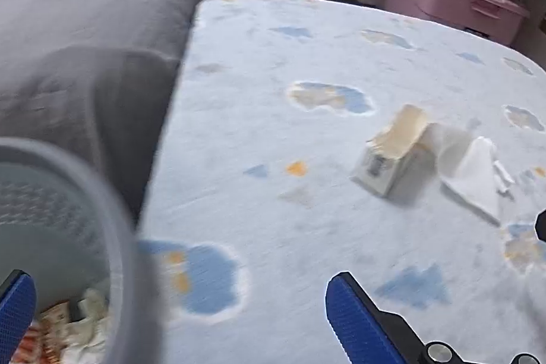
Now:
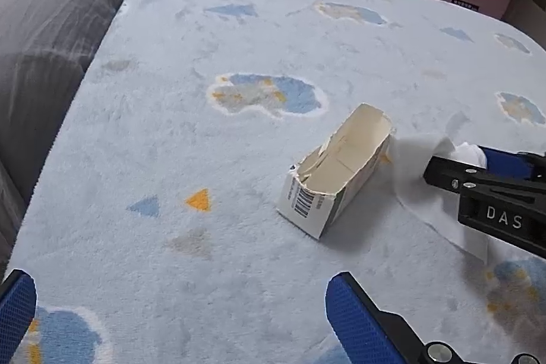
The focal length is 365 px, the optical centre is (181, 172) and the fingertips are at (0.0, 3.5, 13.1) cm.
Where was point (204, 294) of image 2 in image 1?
[310, 231]
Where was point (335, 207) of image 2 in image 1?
[397, 170]
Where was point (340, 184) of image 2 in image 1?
[401, 153]
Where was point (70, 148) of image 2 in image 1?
[185, 128]
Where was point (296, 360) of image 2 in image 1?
[381, 276]
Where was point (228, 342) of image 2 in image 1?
[333, 264]
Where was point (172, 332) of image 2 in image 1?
[292, 258]
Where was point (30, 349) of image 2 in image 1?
[177, 276]
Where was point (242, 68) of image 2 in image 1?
[308, 77]
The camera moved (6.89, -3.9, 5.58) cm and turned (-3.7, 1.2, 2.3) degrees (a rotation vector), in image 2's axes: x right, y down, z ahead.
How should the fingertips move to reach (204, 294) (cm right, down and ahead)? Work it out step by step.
In image 1: (310, 231)
Lens distortion: too large to triangulate
Depth ≈ 17.1 cm
Right of the camera ≈ 1.1 cm
Down from the camera ≈ 5.9 cm
Offset = (right, down, depth) - fingertips = (1.1, 5.9, 17.1) - (0.0, 3.5, 13.1) = (1.1, 2.4, 4.0) cm
Between the fingers? no
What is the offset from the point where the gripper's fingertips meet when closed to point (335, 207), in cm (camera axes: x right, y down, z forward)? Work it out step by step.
In image 1: (397, 170)
Lens distortion: noticeable, but triangulation still works here
With the camera's turn undone = (397, 170) rotated by (3.7, -1.2, -2.3) degrees = (387, 138)
Shift in y = 138 - 207 = -69 px
Pixels from centre = 138 - 172 = -34 px
Depth = (focal length × move down - pixels from centre × move ahead) / shift = (365 × (-3.9) - (-34) × 5.58) / (-69) = (-1423.5 - (-189.72)) / (-69) = -1233.78 / (-69) = 17.9 cm
Right of the camera ≈ 8.0 cm
Down from the camera ≈ 1.8 cm
Offset = (right, down, depth) - fingertips = (8.0, 1.8, 17.9) - (0.0, 3.5, 13.1) = (8.0, -1.7, 4.8) cm
Between the fingers? no
